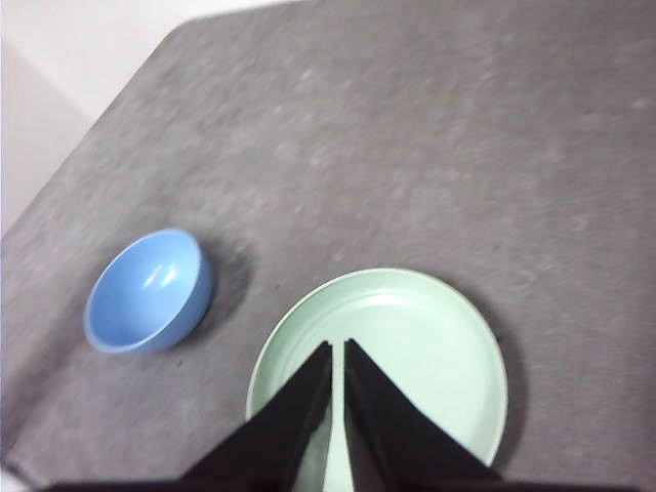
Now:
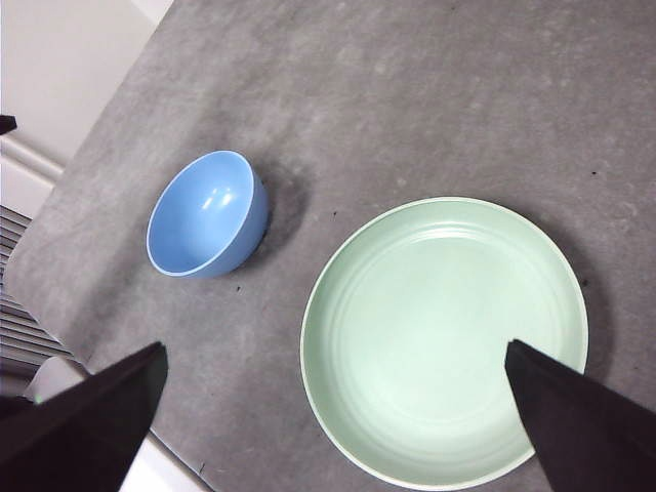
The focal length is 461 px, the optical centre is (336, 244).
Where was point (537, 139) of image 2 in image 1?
[450, 221]
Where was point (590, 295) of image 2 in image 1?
[506, 350]
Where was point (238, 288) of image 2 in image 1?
[180, 362]
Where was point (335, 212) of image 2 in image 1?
[278, 286]
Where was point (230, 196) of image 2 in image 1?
[173, 272]
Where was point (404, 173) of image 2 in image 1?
[340, 250]
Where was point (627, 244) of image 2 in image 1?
[527, 304]
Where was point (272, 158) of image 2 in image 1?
[214, 238]
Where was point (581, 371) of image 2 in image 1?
[501, 413]
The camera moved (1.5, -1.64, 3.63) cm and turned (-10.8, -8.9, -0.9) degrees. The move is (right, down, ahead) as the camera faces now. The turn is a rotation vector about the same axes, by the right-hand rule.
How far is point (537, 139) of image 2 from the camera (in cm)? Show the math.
In image 1: (450, 221)
Lens distortion: small
With the camera's turn undone = (450, 221) rotated by (10.8, 8.9, 0.9) degrees = (536, 131)
Parallax in y = 131 − 139 = -8 px, too small to triangulate
Estimated depth ≈ 36.2 cm
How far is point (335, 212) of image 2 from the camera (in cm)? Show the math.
In image 1: (278, 286)
Lens distortion: small
With the camera's turn undone = (278, 286) rotated by (10.8, 8.9, 0.9) degrees = (350, 198)
Parallax in x = 350 − 335 = 15 px
Pixels from centre = 350 − 336 = 14 px
Depth = (focal length × move right − pixels from centre × move ahead) ÷ parallax = (461 × 1.5 − 14 × 3.63) ÷ 15 = (691.5 − 50.82) ÷ 15 = 640.68 ÷ 15 = 42.7 cm
